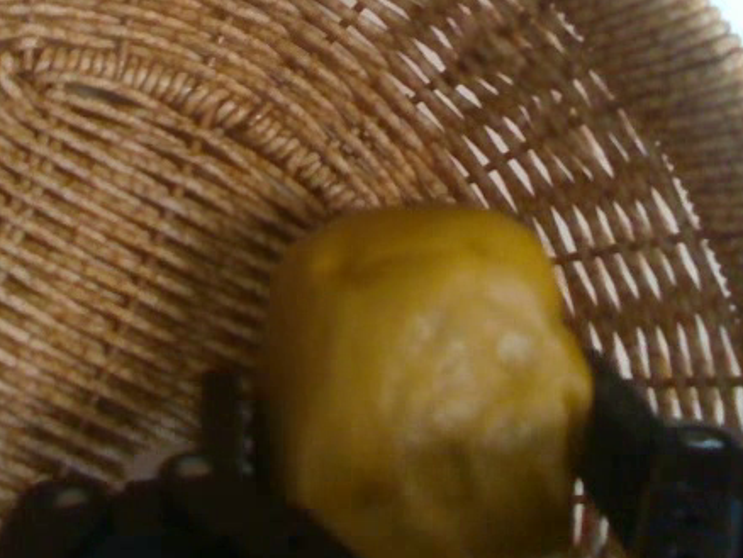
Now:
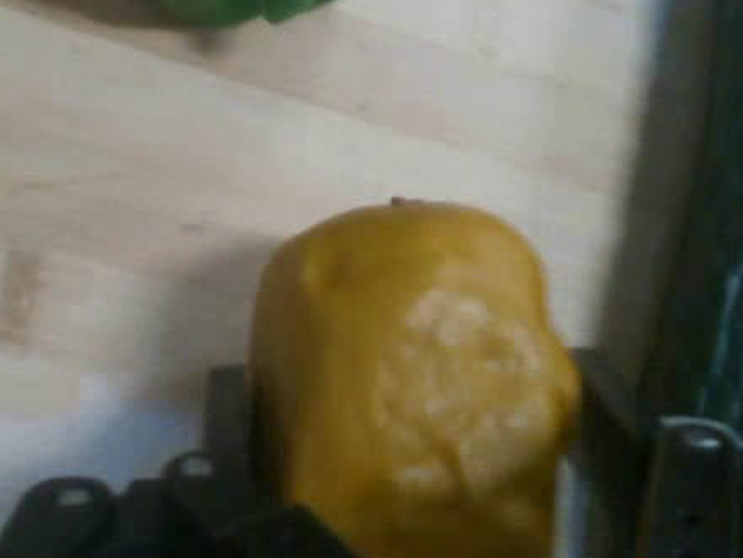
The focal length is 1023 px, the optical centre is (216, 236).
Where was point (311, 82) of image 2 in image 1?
out of view
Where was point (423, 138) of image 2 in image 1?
out of view
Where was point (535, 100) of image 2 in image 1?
out of view
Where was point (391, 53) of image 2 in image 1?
out of view
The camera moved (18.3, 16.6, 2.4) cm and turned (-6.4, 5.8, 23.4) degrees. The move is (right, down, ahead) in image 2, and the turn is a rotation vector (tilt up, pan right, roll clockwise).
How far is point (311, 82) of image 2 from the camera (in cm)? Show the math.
In image 1: out of view, so can't triangulate
Depth by eye: about 22.4 cm
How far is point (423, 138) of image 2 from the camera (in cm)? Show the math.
In image 1: out of view, so can't triangulate
Depth by eye: about 23.0 cm
